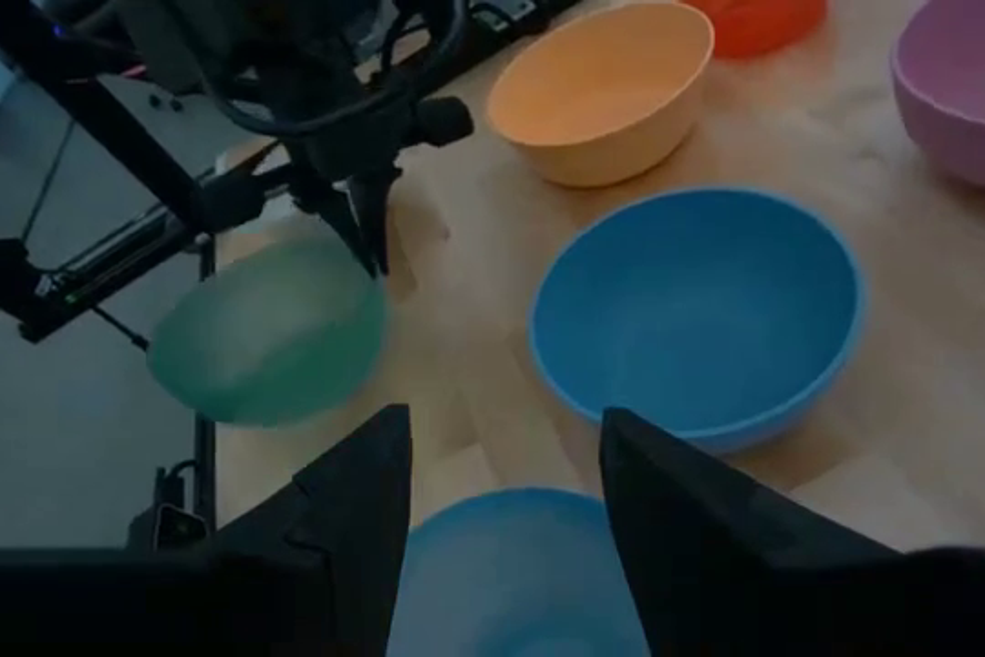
### Which side of the image should the pink bowl @ (x=958, y=46) move toward to become horizontally centred?
(A) right
(B) left
(B)

### When the pink bowl @ (x=958, y=46) is moved to the blue bowl @ (x=699, y=309), does it go right or left in the photo?
(A) right
(B) left
(B)

### do the fingertips overshoot the pink bowl @ (x=958, y=46) when the gripper goes 39 cm forward?
(A) Yes
(B) No
(A)

### Starting at the pink bowl @ (x=958, y=46) in the picture, would you move down or up to reach the blue bowl @ (x=699, y=309)?
(A) down
(B) up
(A)

